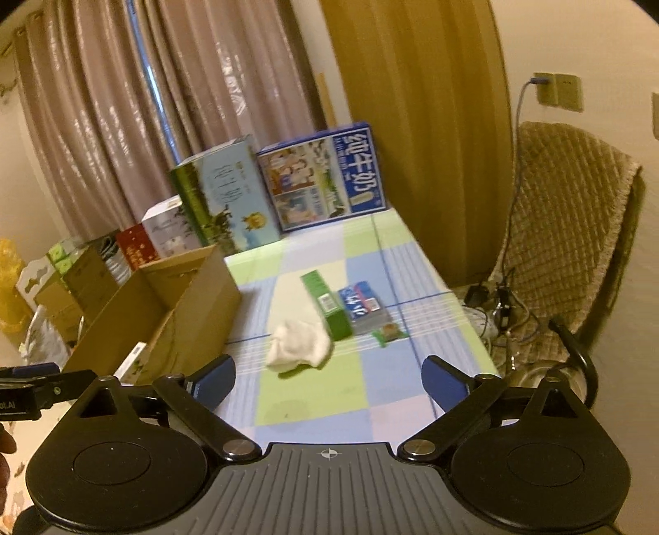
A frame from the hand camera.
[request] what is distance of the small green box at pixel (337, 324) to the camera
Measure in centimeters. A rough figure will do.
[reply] About 44 centimeters from the camera.
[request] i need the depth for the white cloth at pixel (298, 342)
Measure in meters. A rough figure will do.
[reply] Somewhere near 0.42 meters.
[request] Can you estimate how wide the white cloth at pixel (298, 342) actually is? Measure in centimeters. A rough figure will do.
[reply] 9 centimeters or so.
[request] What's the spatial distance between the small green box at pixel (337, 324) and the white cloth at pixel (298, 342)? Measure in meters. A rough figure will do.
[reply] Best guess: 0.06 meters.
